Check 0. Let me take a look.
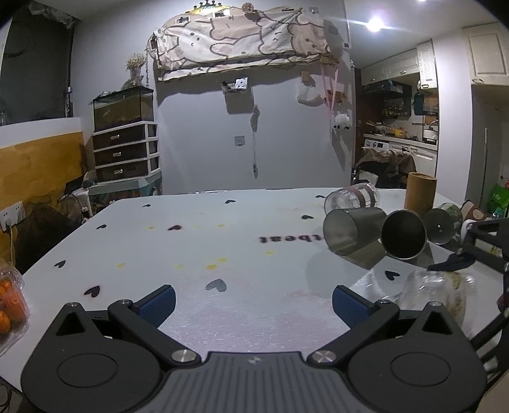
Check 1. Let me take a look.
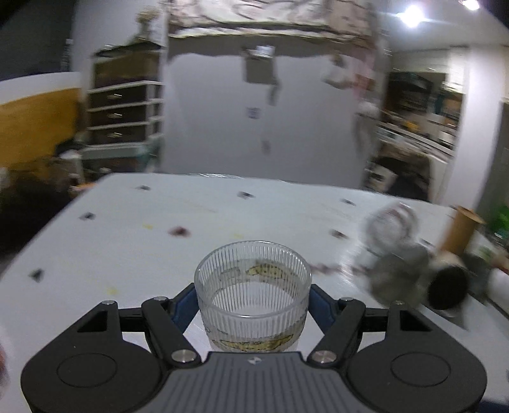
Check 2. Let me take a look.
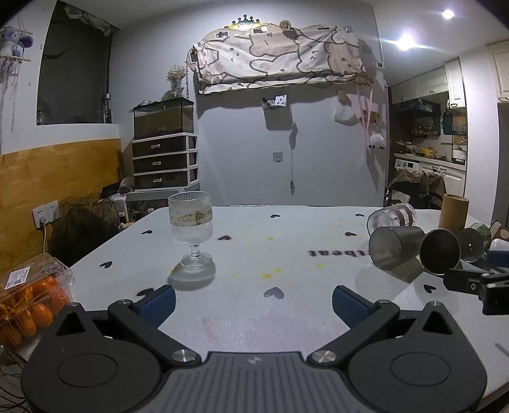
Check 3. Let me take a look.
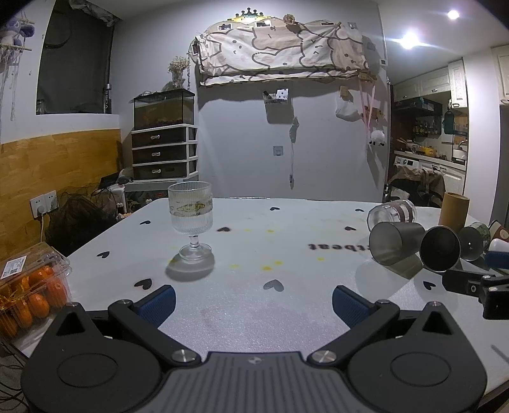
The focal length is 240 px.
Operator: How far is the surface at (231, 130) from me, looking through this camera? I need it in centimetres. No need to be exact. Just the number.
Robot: 125
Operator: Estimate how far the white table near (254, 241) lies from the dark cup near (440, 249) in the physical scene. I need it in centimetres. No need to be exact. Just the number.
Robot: 36
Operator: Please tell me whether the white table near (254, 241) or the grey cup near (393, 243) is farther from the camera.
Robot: white table
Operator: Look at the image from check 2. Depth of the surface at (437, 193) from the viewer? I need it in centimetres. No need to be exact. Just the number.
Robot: 116
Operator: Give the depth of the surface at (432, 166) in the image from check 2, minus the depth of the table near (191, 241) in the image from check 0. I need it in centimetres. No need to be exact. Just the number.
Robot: 157
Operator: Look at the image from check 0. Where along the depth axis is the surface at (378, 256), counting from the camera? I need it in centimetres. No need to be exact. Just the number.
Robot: 35
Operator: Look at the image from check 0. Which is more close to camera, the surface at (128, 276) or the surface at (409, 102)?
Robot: surface at (128, 276)
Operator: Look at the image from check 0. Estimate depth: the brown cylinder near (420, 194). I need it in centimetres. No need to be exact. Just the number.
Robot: 39
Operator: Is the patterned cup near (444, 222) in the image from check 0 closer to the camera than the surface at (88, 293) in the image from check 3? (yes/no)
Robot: no
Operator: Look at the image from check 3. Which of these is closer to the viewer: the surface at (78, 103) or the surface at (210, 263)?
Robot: surface at (210, 263)
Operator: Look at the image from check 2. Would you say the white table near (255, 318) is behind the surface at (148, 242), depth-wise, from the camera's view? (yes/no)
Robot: no
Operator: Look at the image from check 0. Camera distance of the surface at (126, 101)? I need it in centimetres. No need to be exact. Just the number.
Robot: 94
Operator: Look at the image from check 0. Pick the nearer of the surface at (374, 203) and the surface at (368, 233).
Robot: surface at (368, 233)
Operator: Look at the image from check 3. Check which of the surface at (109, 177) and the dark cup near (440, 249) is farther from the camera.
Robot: surface at (109, 177)
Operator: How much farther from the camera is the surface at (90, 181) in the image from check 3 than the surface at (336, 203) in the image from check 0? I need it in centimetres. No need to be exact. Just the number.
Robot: 62
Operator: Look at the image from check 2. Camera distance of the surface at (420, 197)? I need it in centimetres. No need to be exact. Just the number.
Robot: 119
